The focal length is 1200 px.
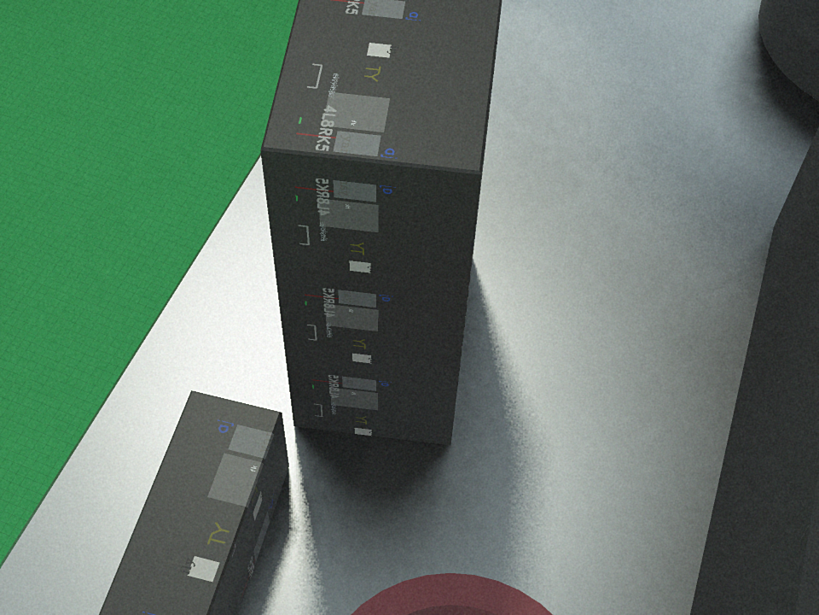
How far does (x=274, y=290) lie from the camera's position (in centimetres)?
53.2

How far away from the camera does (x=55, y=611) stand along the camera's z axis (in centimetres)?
45.0

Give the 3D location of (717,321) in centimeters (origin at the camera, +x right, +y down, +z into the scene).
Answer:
(13.5, 0.6, 52.9)

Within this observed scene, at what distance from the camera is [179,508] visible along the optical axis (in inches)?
16.68

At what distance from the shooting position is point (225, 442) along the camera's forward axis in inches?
17.26

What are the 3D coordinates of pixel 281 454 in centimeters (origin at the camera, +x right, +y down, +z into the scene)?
(-4.9, 5.7, 46.4)

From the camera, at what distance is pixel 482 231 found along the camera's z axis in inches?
21.78

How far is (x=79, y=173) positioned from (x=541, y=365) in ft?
4.549

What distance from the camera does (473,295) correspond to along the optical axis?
0.533 meters

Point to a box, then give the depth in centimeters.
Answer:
[378, 207], 36.7 centimeters

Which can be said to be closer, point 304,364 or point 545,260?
point 304,364

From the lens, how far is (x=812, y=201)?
454 mm

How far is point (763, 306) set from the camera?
1.664 ft

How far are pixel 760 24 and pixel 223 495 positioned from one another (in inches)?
15.03

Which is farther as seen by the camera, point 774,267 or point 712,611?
point 774,267

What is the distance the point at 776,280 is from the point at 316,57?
0.735ft

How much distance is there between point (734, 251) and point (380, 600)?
0.779 feet

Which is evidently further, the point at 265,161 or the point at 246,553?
the point at 246,553
